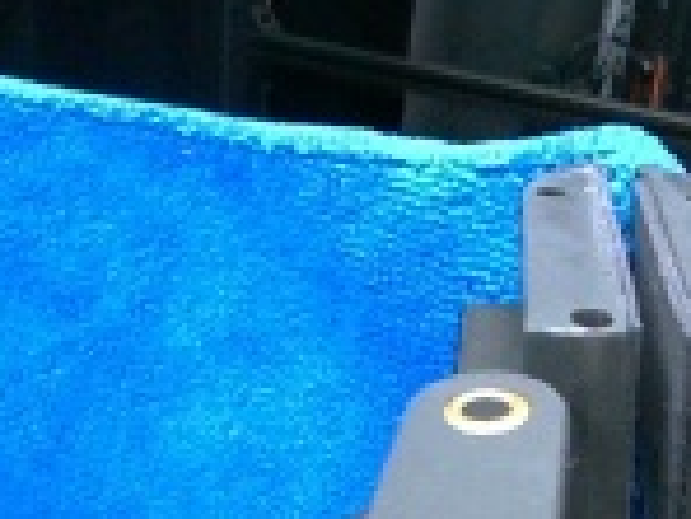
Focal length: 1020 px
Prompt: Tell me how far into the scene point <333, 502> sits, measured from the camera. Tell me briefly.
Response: The estimated depth of point <333, 502> from the camera is 17.5 cm.

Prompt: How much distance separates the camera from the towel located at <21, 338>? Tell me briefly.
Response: The camera is separated from the towel located at <21, 338> by 21.2 cm.

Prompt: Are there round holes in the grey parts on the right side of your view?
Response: Yes, the grey parts there have round holes in them.

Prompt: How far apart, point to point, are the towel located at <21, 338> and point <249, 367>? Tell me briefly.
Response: The distance from the towel located at <21, 338> to point <249, 367> is 5.3 cm.

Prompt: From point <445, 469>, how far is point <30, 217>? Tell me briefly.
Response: The direct distance between point <445, 469> and point <30, 217> works out to 15.7 cm.

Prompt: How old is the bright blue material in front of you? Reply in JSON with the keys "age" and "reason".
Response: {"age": null, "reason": "The photo can't show how old the material is."}

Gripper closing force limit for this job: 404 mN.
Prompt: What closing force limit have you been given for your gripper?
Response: My gripper's closing force limit is 404 mN.

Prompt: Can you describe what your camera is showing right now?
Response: A bright blue, fuzzy-looking piece of fabric fills much of the view, with grey gripper parts at the right and a dark background behind.

